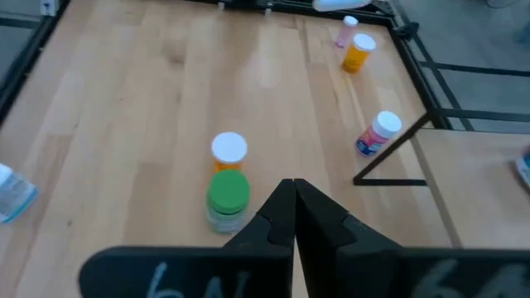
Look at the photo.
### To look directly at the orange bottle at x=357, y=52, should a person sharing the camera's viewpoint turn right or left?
Right.

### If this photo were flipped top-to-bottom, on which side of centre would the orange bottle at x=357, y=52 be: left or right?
Right.

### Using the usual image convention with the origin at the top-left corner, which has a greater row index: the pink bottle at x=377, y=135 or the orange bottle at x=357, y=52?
The pink bottle.

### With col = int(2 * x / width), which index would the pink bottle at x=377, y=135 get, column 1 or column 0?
Column 1.

